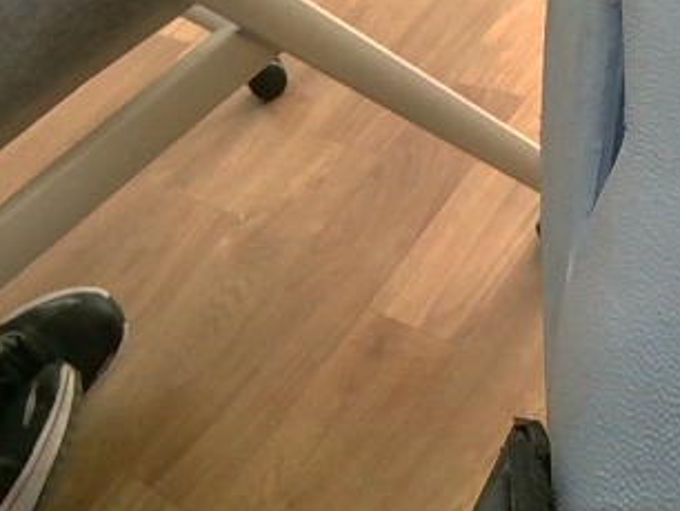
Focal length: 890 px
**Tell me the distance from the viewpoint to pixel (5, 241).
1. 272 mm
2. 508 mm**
2

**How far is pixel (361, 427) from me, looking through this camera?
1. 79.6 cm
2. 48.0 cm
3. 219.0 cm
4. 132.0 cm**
1

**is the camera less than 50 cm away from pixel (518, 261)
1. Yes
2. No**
2

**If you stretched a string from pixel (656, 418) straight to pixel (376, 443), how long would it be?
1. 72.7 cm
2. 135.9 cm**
1

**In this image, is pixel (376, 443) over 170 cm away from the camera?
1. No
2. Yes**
1

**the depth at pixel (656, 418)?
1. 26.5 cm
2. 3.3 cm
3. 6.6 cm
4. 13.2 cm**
3

